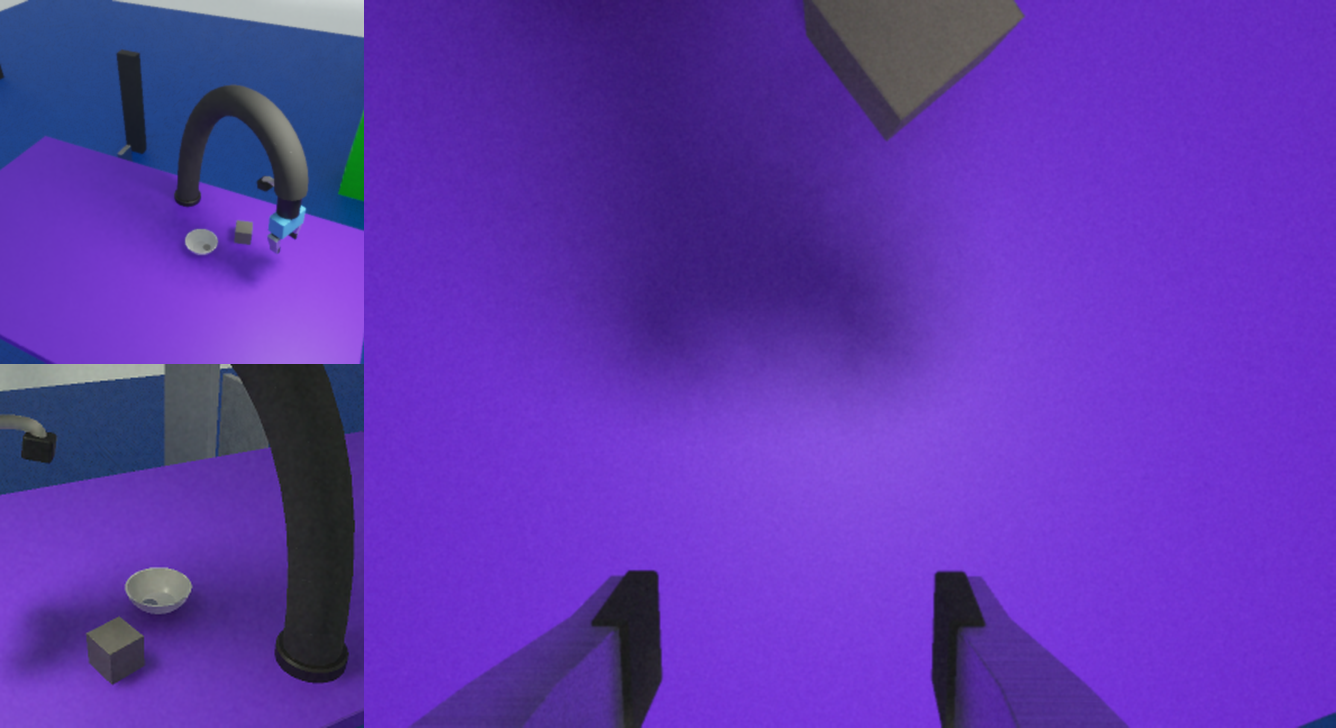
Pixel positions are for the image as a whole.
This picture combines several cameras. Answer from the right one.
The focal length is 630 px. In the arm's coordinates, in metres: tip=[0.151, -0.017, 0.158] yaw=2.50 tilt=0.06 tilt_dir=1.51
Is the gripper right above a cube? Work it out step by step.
Cube: pixel (906, 48)
Going straight down, the gripper lands at: (808, 434)
Error right in the picture ≈ 0.031 m
Error up in the picture ≈ 0.142 m
Picture right, in the arm's axes = (cos(yaw), sin(yaw)) = (cos(2.50), sin(2.50)) = (-0.801, 0.598)
Picture up, in the arm's axes = (-sin(yaw), cos(yaw)) = (-0.598, -0.801)
Move = error right × picture right + error up × picture up = 0.031 × (-0.801, 0.598) + 0.142 × (-0.598, -0.801) = (-0.110, -0.095) m
Target = tip + move = (0.151, -0.017) + (-0.110, -0.095) = (0.041, -0.112) m
Length of the move = √((-0.110)² + (-0.095)²) = 0.145 m
Lined up (within 0.02 m)? 0.145 ≥ 0.02, so no
